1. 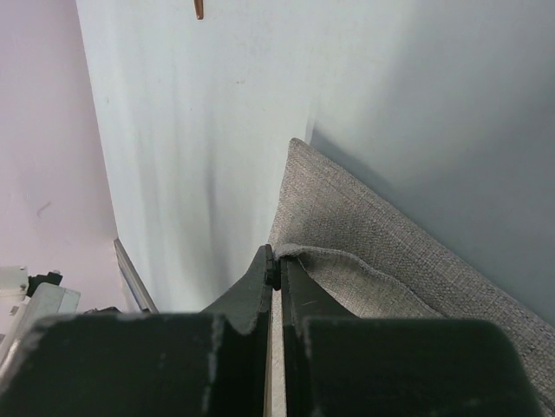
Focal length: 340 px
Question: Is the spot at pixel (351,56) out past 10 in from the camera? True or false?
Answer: False

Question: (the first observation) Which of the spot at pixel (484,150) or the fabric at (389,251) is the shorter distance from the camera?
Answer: The spot at pixel (484,150)

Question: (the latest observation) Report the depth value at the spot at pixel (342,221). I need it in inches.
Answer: ~5.6 in

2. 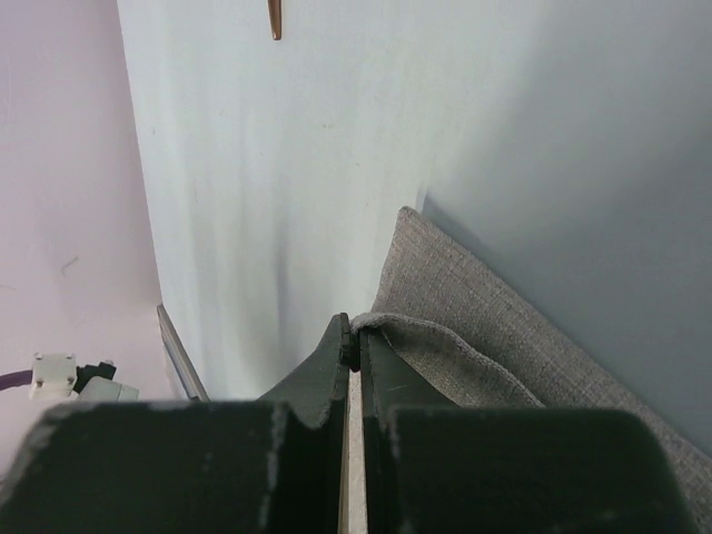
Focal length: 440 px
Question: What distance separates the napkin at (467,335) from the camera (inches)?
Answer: ~5.5 in

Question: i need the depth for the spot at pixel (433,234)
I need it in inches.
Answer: ~5.8 in

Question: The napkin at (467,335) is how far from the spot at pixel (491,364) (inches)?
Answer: ~0.5 in

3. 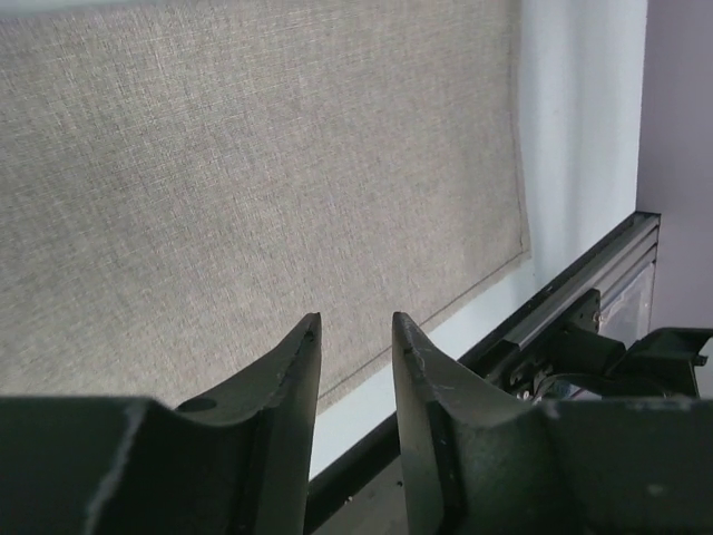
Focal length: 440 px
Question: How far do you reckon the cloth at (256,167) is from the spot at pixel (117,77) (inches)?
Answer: ~2.8 in

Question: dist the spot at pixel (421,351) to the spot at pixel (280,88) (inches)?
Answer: ~6.9 in

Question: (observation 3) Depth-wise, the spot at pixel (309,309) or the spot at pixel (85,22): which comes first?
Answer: The spot at pixel (85,22)

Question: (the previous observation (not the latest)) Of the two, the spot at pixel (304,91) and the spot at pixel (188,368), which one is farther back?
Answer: The spot at pixel (188,368)

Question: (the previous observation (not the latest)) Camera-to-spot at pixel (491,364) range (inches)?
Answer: ~5.2 in

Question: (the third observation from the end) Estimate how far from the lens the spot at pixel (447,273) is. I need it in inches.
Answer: ~4.4 in

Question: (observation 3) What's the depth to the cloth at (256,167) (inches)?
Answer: ~8.9 in

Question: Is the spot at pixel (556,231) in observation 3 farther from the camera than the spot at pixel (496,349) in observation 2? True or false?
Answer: True

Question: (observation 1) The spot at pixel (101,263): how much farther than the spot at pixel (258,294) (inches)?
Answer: ~27.8 in

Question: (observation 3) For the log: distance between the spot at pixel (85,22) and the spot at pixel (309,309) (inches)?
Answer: ~6.8 in

